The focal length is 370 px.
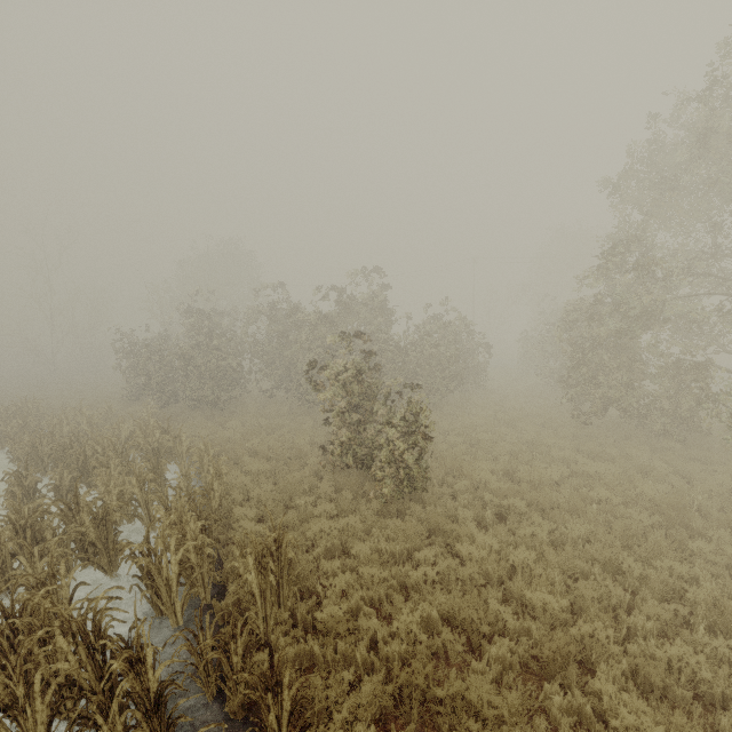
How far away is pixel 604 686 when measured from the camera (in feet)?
14.6

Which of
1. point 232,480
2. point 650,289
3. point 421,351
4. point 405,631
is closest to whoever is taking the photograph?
point 405,631

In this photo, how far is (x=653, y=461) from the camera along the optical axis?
1164 centimetres

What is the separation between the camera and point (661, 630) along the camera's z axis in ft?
18.8

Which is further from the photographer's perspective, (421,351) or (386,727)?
(421,351)

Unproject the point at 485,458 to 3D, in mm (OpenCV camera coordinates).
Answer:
(4041, 3113, 12375)

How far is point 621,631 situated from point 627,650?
0.26 metres

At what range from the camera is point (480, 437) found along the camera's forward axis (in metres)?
13.9

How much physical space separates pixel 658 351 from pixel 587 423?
3.46 metres

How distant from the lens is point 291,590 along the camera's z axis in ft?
19.3

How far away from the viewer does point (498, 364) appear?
34906mm

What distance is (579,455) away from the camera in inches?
472

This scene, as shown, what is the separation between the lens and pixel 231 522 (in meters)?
8.80

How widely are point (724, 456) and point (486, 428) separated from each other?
7.35m

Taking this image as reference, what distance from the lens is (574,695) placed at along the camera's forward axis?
4.64m

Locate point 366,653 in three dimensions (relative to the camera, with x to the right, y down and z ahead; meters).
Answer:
(0.01, 4.10, 5.22)

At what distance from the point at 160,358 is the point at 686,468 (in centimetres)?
2311

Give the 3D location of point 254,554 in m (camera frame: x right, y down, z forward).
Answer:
(-1.71, 2.88, 5.61)

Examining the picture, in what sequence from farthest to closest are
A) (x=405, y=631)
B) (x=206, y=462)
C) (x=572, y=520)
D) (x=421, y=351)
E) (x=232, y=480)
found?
(x=421, y=351) > (x=206, y=462) > (x=232, y=480) > (x=572, y=520) > (x=405, y=631)

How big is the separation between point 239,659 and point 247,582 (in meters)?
1.71

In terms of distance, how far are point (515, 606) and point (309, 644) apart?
352cm

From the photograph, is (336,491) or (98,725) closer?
(98,725)

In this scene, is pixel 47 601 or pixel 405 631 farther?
pixel 405 631
